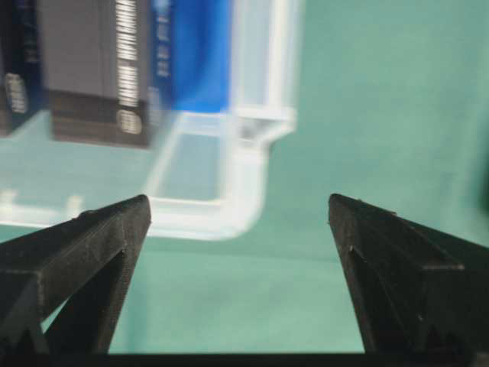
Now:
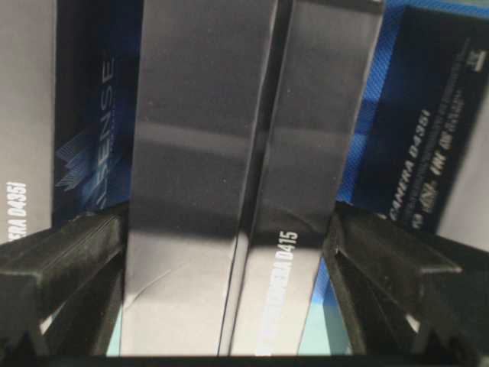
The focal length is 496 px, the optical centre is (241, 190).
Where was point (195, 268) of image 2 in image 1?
out of view
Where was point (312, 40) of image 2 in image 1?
out of view
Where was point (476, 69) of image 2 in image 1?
out of view
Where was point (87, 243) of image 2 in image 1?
on the gripper
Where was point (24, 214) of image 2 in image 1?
out of view
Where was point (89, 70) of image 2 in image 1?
out of view
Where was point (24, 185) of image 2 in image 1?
out of view
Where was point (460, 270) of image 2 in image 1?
on the gripper
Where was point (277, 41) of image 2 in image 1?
out of view
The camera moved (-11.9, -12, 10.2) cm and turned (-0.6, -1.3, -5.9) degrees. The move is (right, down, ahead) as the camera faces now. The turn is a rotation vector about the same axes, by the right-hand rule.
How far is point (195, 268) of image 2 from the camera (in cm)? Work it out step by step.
Same point in image 1: out of view, so can't triangulate
Depth by eye ~ 13.2 cm
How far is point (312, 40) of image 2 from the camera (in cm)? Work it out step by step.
Same point in image 1: out of view, so can't triangulate
Depth by eye ~ 11.2 cm
